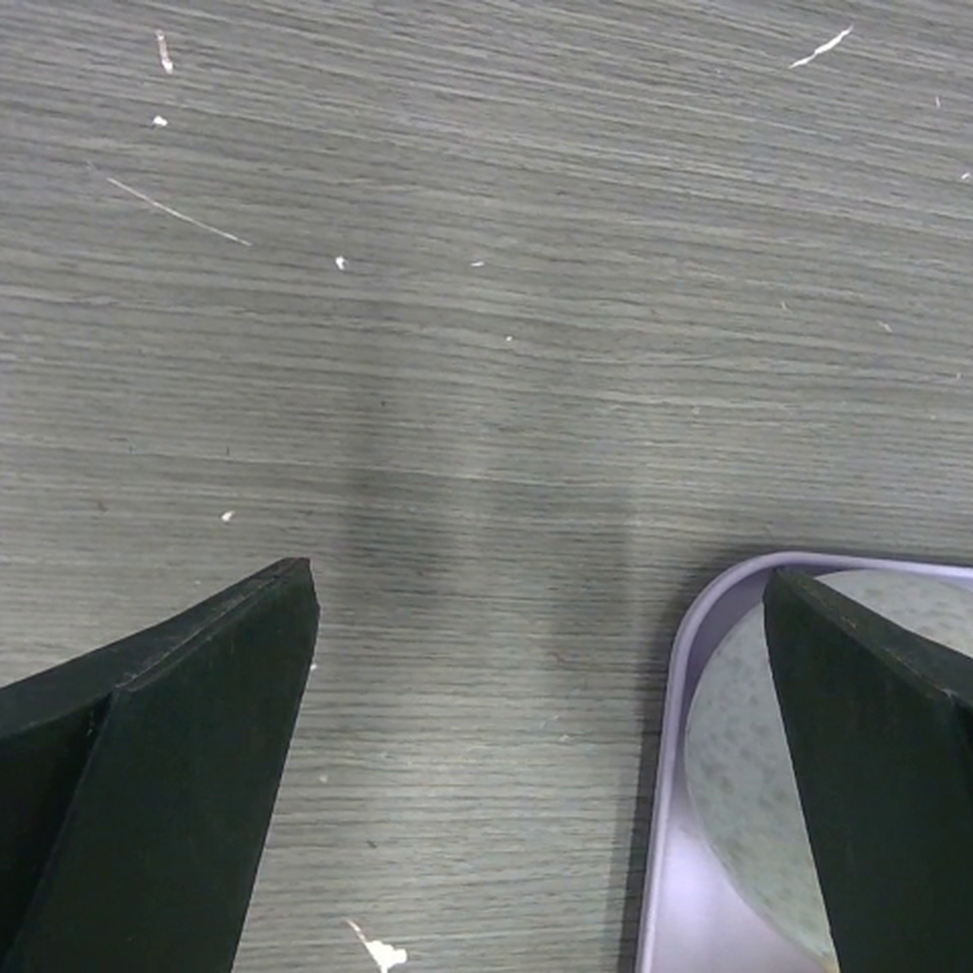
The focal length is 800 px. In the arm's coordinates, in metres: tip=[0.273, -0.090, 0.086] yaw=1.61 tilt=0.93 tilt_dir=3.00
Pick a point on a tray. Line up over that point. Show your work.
Tray: at (696, 927)
Going straight down, the gripper lands at: (481, 559)
Error right in the picture ≈ 0.064 m
Error up in the picture ≈ -0.108 m
Picture right, in the arm's axes = (cos(yaw), sin(yaw)) = (cos(1.61), sin(1.61)) = (-0.039, 0.999)
Picture up, in the arm's axes = (-sin(yaw), cos(yaw)) = (-0.999, -0.039)
Move = error right × picture right + error up × picture up = 0.064 × (-0.039, 0.999) + (-0.108) × (-0.999, -0.039) = (0.105, 0.068) m
Goal = tip + move = (0.273, -0.090) + (0.105, 0.068) = (0.378, -0.022) m
Length of the move = √(0.105² + 0.068²) = 0.125 m
Already lined up (within 0.02 m)? 0.125 ≥ 0.02, so no
